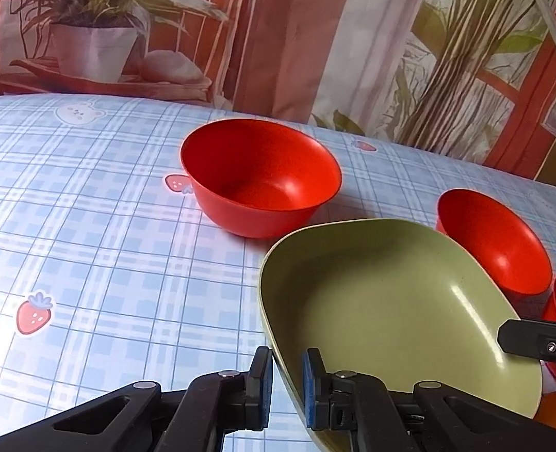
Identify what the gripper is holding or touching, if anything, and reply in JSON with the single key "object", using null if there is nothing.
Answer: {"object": "olive-green bowl"}
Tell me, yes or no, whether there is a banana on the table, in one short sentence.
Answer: No, there is no banana on the table.
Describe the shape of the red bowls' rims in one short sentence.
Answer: The rims of the red bowls are round.
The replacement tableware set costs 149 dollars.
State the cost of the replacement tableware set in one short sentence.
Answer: The replacement tableware set costs 149 dollars.
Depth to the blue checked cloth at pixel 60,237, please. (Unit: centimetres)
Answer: 23.9 centimeters from the camera.
